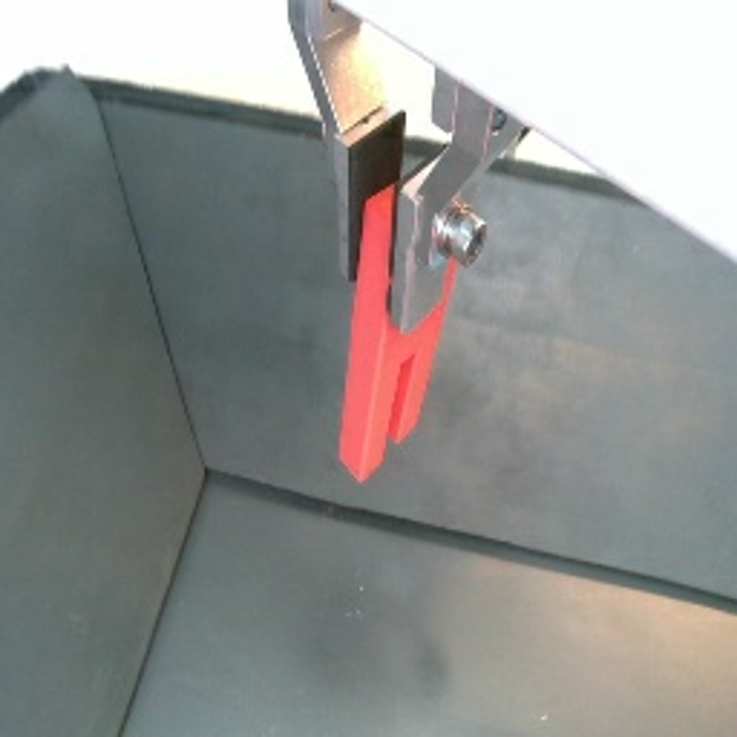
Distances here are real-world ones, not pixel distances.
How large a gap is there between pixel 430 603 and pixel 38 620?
0.793 feet

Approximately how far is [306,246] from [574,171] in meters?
0.199

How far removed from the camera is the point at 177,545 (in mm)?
321

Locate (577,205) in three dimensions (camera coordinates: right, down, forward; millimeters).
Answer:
(153, -87, 315)

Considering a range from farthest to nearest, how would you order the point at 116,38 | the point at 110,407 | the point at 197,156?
the point at 116,38 → the point at 197,156 → the point at 110,407

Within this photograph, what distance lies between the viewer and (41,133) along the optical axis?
0.301 metres

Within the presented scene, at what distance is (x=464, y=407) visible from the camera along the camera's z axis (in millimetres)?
331

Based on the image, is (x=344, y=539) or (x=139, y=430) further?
(x=344, y=539)

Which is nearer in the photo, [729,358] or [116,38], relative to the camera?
[729,358]

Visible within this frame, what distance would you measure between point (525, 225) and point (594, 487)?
152 mm

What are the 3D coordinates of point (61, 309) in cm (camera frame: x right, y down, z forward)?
(-19.3, -3.0, 29.0)

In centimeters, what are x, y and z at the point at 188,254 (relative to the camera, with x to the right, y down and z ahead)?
(-13.0, -6.6, 34.1)

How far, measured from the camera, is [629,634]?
32.0 cm

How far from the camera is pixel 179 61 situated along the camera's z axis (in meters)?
0.386

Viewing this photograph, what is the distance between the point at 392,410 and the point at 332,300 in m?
0.134

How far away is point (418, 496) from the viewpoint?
338mm

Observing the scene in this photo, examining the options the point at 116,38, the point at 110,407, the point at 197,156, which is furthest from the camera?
the point at 116,38

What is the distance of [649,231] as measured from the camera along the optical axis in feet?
1.024

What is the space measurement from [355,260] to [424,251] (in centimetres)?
3.8

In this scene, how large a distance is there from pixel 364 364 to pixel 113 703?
23.4 cm

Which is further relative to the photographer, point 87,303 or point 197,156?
point 197,156

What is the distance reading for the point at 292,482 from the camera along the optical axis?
1.132 ft

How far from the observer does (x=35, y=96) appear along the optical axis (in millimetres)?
304
